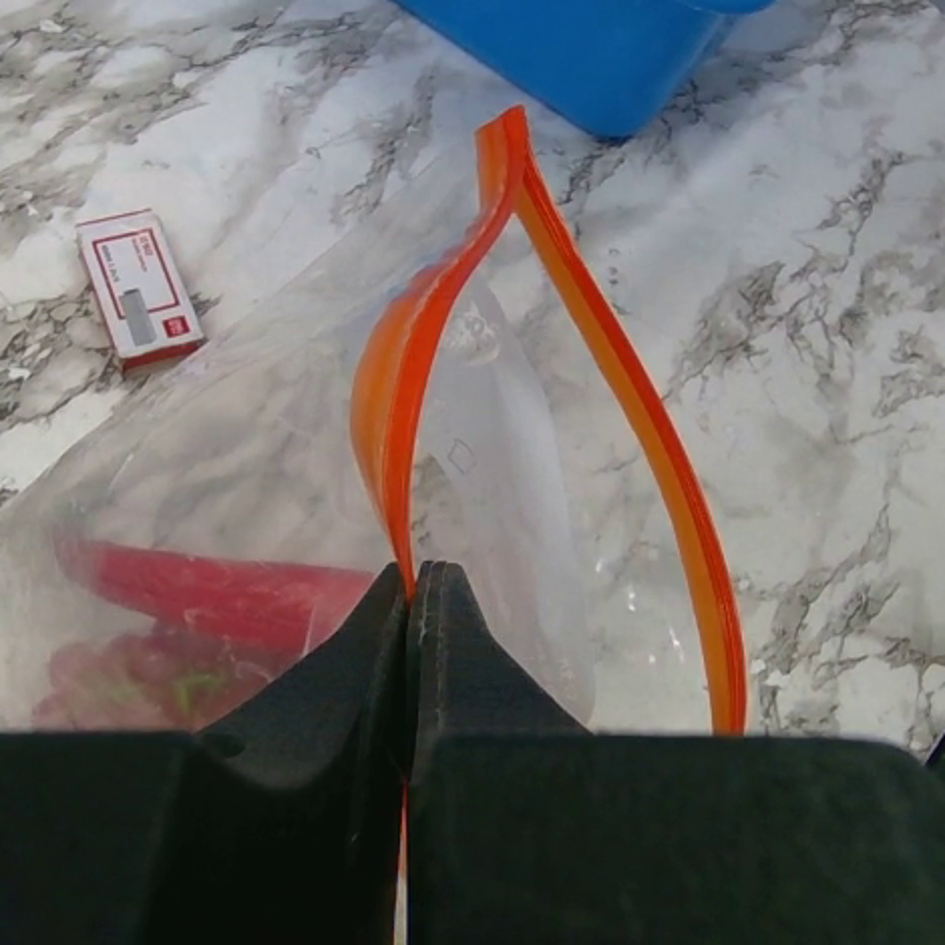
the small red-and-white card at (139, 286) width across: 38 millimeters.
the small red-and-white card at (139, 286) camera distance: 380 millimeters.
